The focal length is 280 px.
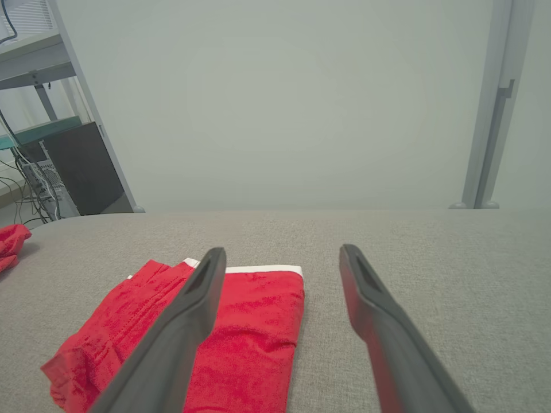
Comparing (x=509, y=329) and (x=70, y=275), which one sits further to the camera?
(x=70, y=275)

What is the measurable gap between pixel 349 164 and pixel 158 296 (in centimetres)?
57.2

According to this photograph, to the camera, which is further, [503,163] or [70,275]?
[503,163]

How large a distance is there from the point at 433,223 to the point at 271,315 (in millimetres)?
266

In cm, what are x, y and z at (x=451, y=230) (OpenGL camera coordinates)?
(21.4, -2.9, -33.9)

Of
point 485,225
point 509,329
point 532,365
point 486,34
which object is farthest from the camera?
point 486,34

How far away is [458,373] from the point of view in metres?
0.177

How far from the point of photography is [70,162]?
1452 mm

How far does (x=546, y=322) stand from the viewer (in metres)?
0.202

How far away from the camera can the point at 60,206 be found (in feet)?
4.624

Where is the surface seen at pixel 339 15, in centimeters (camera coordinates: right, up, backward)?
(12.3, 36.9, -57.2)

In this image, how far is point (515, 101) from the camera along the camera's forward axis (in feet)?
1.795

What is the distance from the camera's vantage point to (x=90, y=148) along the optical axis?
162.2 centimetres

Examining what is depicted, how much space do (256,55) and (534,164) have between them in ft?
2.074

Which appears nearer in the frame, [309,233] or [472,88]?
[309,233]

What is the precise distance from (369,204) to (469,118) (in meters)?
0.271

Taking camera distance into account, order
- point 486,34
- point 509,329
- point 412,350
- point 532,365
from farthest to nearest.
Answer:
1. point 486,34
2. point 509,329
3. point 532,365
4. point 412,350

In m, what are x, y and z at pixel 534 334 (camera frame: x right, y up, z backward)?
(0.192, -0.094, -0.195)

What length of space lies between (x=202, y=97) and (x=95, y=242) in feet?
1.439

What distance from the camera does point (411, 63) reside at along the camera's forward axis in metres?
0.573

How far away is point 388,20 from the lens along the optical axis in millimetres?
554

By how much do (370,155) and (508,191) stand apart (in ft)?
1.035

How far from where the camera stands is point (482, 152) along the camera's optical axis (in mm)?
604
